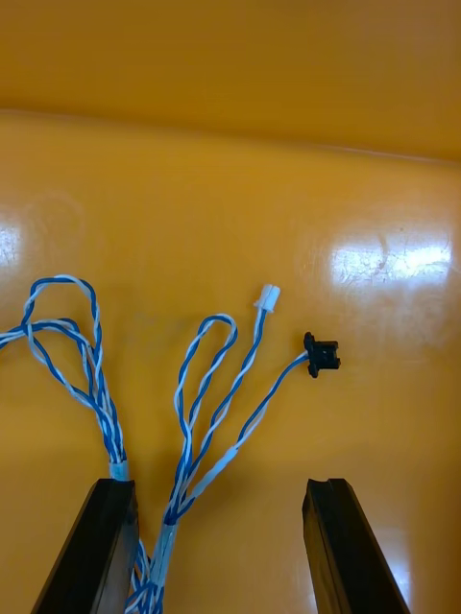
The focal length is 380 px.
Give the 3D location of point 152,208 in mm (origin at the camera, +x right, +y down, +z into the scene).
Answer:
(-22, -32, 122)

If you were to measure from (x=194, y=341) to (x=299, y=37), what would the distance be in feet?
0.279

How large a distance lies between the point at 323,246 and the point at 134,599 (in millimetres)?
129

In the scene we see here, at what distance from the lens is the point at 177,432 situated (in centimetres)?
12.5

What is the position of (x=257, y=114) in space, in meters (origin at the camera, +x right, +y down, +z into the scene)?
(0.010, -0.057, 0.111)

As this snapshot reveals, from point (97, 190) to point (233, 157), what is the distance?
45 mm

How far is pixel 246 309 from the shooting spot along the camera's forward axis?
0.126 m

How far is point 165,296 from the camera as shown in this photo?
12.3 cm

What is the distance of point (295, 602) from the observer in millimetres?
133

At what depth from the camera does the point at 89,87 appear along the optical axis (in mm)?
103

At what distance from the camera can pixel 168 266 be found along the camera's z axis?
0.404 feet

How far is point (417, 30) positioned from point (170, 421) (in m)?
0.121

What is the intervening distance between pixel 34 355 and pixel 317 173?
0.110 m

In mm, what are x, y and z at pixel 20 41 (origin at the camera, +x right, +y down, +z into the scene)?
(-47, -62, 88)

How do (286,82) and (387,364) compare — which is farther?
(387,364)

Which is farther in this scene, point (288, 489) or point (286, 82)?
point (288, 489)

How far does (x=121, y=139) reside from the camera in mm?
120

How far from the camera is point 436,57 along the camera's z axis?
84mm

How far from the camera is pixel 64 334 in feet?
0.394

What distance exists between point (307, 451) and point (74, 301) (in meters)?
0.093

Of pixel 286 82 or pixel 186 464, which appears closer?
pixel 286 82
